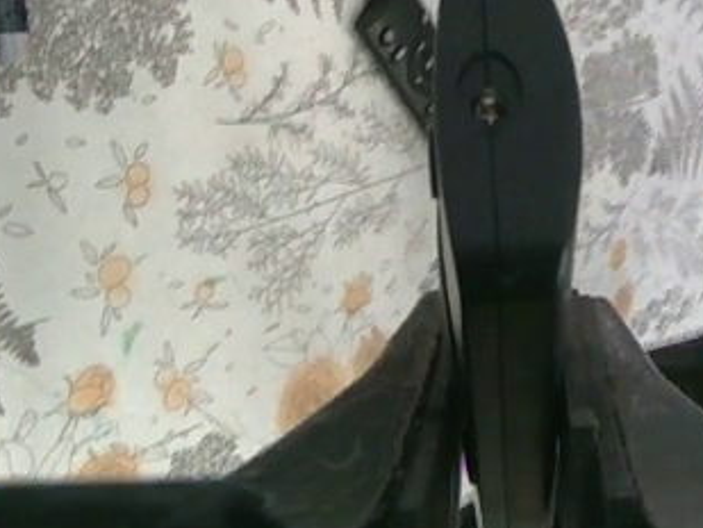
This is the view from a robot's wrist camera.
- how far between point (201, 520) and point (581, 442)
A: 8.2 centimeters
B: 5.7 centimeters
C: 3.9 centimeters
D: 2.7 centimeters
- B
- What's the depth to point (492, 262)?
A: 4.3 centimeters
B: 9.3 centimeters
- B
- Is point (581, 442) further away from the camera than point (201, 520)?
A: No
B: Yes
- B
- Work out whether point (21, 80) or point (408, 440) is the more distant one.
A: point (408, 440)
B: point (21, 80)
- B
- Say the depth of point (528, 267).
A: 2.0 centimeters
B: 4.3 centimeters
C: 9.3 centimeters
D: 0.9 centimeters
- C
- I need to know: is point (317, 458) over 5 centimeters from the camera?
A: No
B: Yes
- B
